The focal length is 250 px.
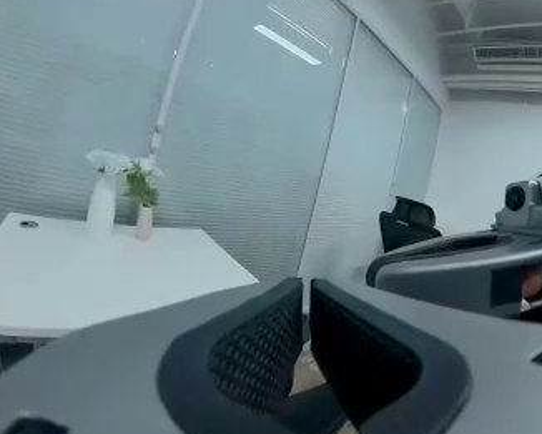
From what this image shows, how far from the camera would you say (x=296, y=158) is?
4.677 feet

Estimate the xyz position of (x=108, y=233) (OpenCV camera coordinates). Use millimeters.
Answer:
(-550, 73, 810)

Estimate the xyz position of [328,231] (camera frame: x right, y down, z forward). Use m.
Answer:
(0.412, 0.115, 1.804)

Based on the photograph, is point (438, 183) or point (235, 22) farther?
point (438, 183)

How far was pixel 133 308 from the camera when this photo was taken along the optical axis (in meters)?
0.549

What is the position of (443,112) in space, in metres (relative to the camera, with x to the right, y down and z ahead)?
(2.142, -1.245, 2.483)

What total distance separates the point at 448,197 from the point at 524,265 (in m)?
3.223

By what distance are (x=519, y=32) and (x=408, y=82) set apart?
1.528 m

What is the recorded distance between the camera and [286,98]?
1.250m

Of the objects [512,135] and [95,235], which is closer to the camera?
[95,235]

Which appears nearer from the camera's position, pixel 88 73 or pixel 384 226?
pixel 88 73

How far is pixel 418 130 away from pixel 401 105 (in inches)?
18.29

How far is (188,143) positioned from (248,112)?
0.333 meters

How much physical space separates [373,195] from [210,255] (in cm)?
156.7

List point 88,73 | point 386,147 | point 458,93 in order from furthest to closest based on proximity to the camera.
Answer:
point 458,93
point 386,147
point 88,73

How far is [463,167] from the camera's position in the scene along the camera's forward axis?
7.933ft

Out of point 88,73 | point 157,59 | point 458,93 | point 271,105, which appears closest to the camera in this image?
point 88,73

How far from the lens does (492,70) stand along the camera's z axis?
1.729 meters

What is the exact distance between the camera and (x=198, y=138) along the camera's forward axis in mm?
1078

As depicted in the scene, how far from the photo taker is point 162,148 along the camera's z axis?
1.007 meters

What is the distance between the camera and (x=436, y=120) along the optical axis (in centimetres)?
240.7

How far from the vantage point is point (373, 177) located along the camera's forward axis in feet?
6.374

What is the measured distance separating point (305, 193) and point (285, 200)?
0.158 metres
